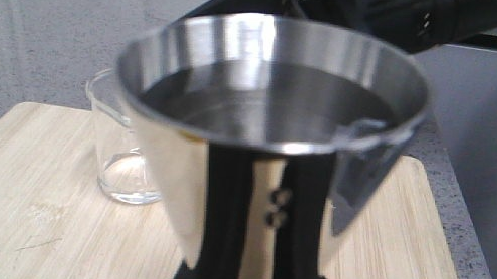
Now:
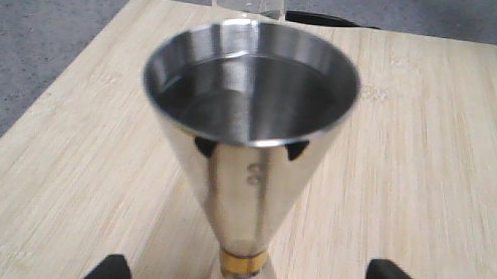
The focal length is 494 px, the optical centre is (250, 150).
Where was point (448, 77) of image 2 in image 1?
hidden
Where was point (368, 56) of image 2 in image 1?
hidden
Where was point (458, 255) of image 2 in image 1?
out of view
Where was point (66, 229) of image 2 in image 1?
out of view
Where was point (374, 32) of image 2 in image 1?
hidden
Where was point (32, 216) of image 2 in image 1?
out of view
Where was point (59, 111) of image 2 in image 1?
out of view
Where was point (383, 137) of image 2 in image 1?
out of view
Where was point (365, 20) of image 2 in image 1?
hidden
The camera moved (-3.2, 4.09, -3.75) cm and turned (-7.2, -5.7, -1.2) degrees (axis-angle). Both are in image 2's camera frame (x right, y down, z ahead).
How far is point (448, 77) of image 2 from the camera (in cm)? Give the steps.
In image 1: hidden, so can't triangulate
Depth ≈ 32.1 cm
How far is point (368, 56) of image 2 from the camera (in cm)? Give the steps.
In image 1: hidden, so can't triangulate
Depth ≈ 33.6 cm
